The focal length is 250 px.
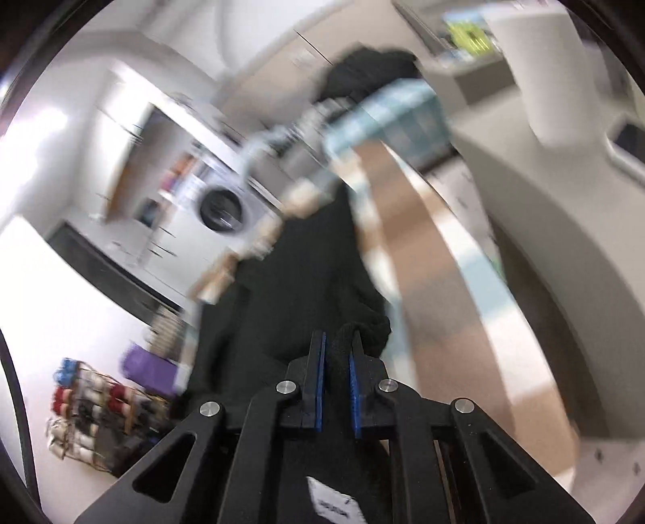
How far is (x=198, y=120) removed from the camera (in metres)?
1.657

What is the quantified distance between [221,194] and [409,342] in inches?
93.98

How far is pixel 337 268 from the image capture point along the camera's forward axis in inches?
12.43

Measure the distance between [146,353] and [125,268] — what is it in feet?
7.076

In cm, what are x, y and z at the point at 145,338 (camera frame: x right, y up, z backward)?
(-176.4, -57.4, -181.0)

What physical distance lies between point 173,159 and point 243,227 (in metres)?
1.456

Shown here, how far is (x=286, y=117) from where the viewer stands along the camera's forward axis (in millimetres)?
2285

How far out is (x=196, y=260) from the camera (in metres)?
2.818

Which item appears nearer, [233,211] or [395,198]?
[395,198]

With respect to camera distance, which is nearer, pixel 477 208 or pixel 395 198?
pixel 395 198

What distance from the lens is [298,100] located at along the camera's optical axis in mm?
2157

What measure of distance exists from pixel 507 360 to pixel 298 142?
2.163m

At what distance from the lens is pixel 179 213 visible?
2.330m

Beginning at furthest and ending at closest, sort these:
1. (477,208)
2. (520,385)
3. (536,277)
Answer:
(477,208)
(536,277)
(520,385)

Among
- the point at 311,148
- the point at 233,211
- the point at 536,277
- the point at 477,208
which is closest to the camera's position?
the point at 536,277

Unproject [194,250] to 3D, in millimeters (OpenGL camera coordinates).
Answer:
(-1682, 337, -2707)

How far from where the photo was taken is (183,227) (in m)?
2.476

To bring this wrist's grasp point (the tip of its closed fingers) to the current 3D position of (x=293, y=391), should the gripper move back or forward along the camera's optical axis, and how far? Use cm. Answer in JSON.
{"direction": "back", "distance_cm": 5.6}

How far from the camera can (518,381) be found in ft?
0.422

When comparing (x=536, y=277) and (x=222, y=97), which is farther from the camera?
(x=222, y=97)

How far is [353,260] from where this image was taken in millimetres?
309

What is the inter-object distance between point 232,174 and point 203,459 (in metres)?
2.452

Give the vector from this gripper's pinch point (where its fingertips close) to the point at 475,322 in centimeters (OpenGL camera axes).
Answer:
(12.0, -0.1, -5.0)

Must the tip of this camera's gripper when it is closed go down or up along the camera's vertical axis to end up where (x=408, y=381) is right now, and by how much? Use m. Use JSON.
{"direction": "down", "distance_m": 0.053}

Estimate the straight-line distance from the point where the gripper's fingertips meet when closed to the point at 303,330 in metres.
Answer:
0.173

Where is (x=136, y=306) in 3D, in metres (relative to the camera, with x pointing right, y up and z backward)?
(-3.011, -0.433, -2.925)

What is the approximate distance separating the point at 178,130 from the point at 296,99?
1.474 m
